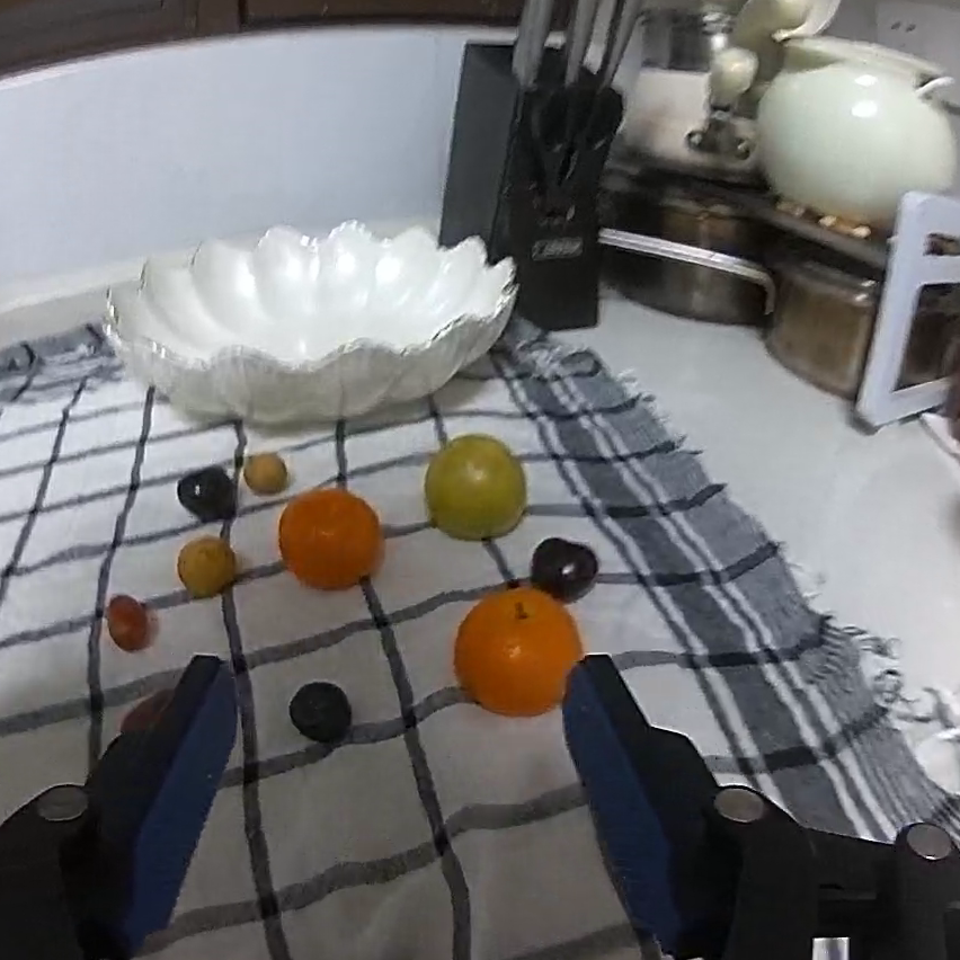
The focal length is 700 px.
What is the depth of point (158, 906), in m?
0.067
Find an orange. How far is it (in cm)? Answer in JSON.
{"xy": [518, 649], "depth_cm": 22.7}
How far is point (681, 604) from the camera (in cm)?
28.1
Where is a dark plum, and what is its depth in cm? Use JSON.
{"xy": [321, 709], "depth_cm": 23.2}
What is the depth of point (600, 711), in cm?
10.1
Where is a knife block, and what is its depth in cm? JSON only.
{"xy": [539, 202], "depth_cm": 49.0}
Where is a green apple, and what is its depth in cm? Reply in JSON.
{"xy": [473, 486], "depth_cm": 30.9}
